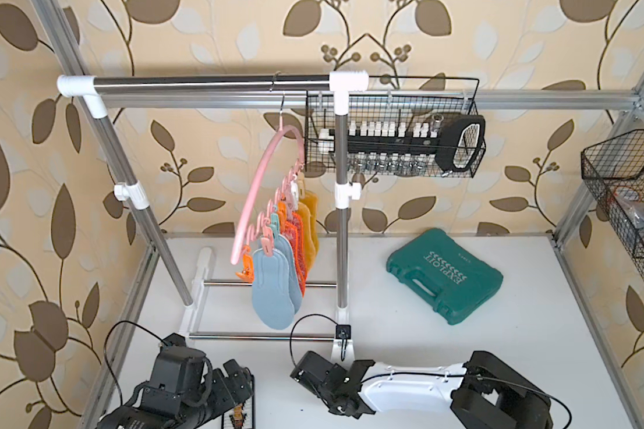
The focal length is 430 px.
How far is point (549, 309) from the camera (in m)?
1.068
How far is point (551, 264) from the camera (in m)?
1.173
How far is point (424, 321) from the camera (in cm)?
105.2
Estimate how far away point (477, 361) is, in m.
0.542
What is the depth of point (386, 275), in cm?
113.4
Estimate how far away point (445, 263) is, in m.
1.095
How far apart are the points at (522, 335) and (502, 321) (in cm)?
5.4
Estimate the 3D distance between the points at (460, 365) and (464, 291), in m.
0.525
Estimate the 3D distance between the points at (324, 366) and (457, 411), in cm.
28.3
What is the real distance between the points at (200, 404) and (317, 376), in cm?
21.3
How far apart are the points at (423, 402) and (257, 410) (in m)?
0.449
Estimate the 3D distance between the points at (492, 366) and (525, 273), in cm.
67.8
